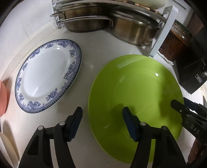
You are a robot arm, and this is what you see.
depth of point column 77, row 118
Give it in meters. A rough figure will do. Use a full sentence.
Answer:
Point column 77, row 118 has a depth from the camera of 0.09 m.
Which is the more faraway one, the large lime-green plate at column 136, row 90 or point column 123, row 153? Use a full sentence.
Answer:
When the large lime-green plate at column 136, row 90 and point column 123, row 153 are compared by camera distance, the farther is the large lime-green plate at column 136, row 90.
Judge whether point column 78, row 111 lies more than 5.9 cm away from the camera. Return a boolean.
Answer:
True
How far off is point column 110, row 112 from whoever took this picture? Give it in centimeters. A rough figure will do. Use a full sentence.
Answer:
The estimated depth of point column 110, row 112 from the camera is 11 cm.
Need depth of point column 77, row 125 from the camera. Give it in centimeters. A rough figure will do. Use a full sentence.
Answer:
Point column 77, row 125 lies at roughly 9 cm from the camera.
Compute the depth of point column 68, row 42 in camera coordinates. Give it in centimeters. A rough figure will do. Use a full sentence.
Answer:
From the viewpoint of this photo, point column 68, row 42 is 17 cm away.
